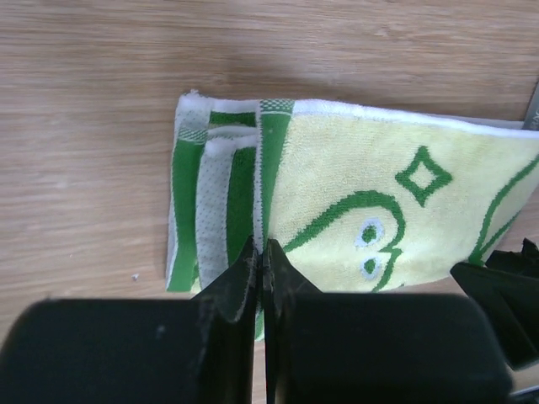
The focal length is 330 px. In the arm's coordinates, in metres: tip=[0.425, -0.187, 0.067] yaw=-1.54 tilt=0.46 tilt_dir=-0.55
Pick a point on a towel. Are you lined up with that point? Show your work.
Towel: pixel (375, 198)
Where the gripper would land: (251, 220)
Gap right in the image ≈ 0.080 m
Gap up in the image ≈ -0.005 m (measured parallel to the ground, though from here the point appears above the landing spot)
Image right, in the arm's axes = (cos(yaw), sin(yaw)) = (cos(-1.54), sin(-1.54)) = (0.031, -1.000)
Image up, in the arm's axes = (-sin(yaw), cos(yaw)) = (1.000, 0.031)
Move = gap right × image right + gap up × image up = 0.080 × (0.031, -1.000) + (-0.005) × (1.000, 0.031) = (-0.003, -0.080) m
Goal = tip + move = (0.425, -0.187) + (-0.003, -0.080) = (0.422, -0.267) m
Length of the move = √((-0.003)² + (-0.080)²) = 0.080 m
Lined up (within 0.02 m)? 0.080 ≥ 0.02, so no
